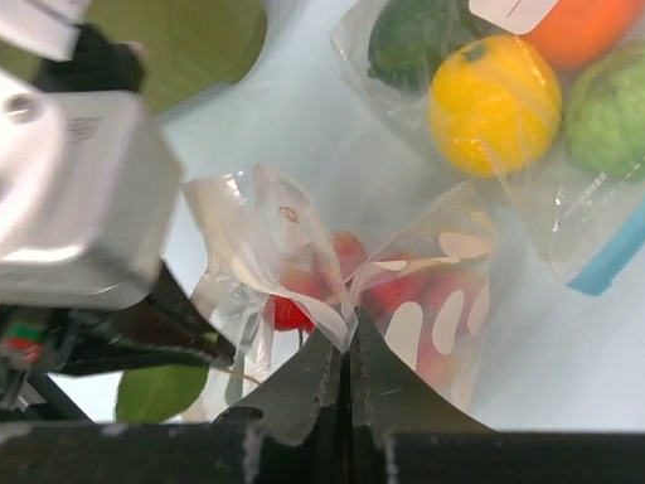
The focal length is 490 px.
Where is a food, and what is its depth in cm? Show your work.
Location: (495, 93)
Opposite edges: (465, 48), (523, 166)
Size in pixels = sqrt((523 - 465)^2 + (166 - 48)^2) = 131 px
True size ≈ 7.5 cm
Distance = focal length * true size / size in pixels = 490 * 7.5 / 131 = 28.1 cm
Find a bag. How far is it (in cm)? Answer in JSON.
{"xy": [585, 119], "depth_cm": 27.2}
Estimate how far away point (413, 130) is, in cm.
34.6
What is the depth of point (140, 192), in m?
0.112
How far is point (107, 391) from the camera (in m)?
0.431
